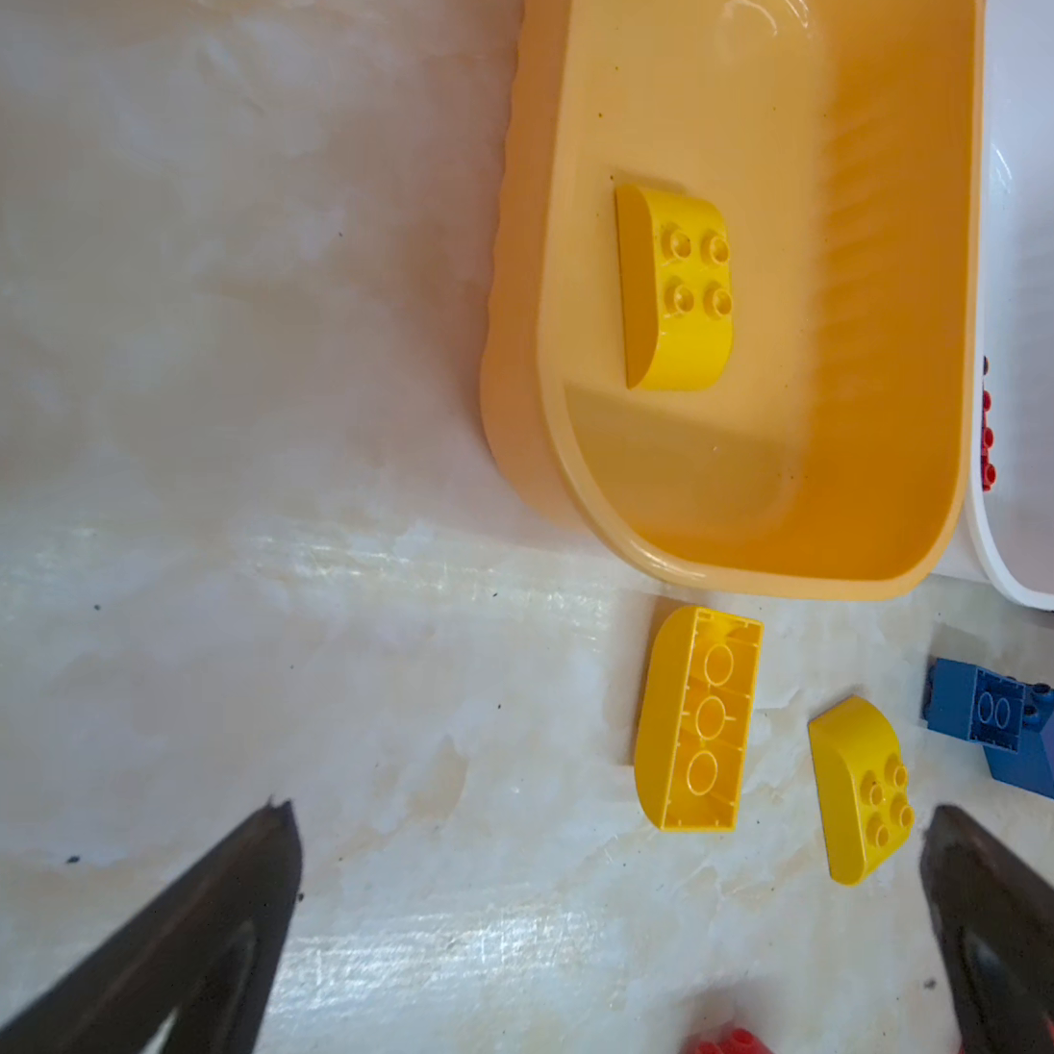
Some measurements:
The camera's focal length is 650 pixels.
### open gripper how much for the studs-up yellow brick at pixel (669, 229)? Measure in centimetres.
It's about 3.6 centimetres across.

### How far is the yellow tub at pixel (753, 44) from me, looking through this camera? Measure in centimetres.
I'd say 25.9 centimetres.

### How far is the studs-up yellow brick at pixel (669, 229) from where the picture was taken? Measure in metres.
I'd estimate 0.206 metres.

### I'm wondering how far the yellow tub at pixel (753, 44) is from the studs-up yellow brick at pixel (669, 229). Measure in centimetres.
approx 10.9 centimetres

